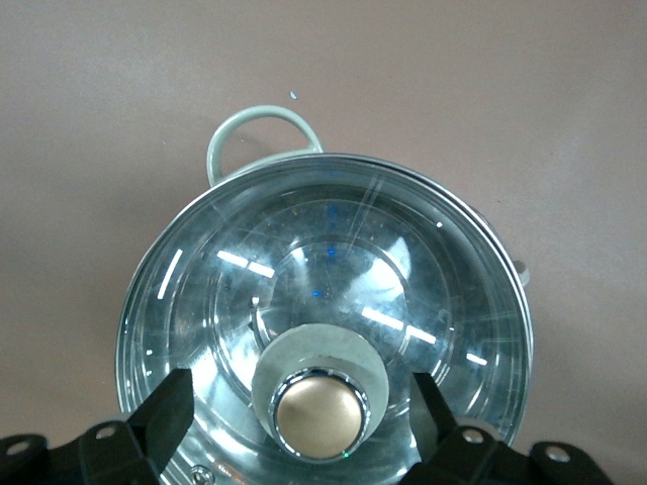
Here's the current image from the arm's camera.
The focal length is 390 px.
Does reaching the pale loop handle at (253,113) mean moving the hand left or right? left
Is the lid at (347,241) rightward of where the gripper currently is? yep
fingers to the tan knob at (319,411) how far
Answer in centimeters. 1.6
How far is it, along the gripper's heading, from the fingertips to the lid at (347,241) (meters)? 0.171
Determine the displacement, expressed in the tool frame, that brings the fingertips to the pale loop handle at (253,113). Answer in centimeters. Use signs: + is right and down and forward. -4.1, -14.5, 12.0
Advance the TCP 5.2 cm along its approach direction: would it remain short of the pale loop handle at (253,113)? yep
